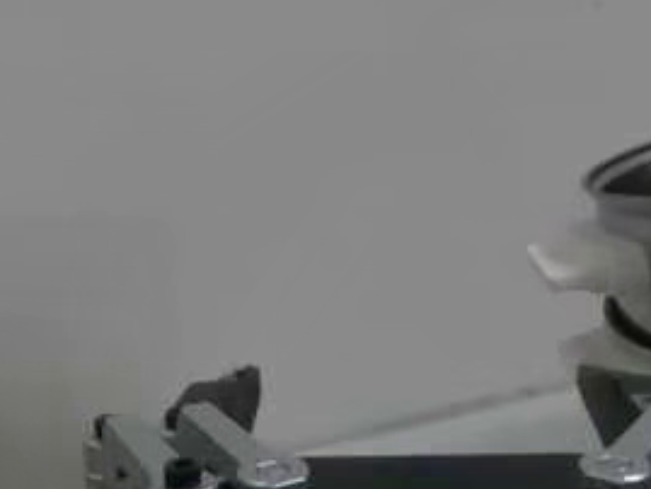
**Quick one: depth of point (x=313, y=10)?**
68.1 cm

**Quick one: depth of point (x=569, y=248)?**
38.1 cm

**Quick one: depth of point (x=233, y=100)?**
70.4 cm

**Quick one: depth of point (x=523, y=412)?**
68.8 cm

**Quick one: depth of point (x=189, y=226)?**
73.0 cm

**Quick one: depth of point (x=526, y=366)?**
72.5 cm

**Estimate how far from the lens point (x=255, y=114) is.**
70.4 cm

